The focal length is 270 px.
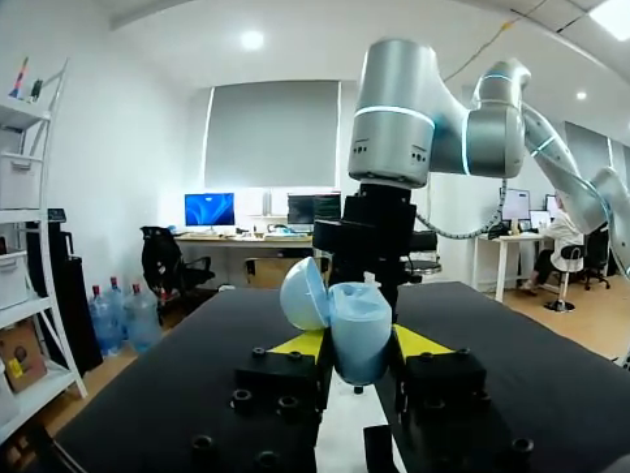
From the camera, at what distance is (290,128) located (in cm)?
285.1

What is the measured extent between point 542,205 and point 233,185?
3813mm

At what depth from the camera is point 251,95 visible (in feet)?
9.36

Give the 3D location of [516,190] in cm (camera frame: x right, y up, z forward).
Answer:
(216.9, 48.8, 237.2)

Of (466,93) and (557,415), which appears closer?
(557,415)

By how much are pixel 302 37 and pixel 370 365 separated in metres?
2.53

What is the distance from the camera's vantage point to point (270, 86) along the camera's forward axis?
283.5cm

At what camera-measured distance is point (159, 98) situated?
89.61 inches

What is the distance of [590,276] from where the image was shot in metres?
2.17

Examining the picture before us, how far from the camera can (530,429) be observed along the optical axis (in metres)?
0.15

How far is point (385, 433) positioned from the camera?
162 millimetres

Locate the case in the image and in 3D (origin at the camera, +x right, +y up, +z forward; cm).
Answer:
(357, 327), at (1.6, -3.6, 10.2)

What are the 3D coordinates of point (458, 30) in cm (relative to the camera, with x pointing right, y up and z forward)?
(107.8, 166.2, 150.9)

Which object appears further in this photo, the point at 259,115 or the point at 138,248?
the point at 259,115

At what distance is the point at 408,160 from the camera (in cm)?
26.5

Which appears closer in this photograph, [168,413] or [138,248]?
[168,413]

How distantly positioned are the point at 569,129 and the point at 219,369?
4.78 metres

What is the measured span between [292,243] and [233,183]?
1.20m
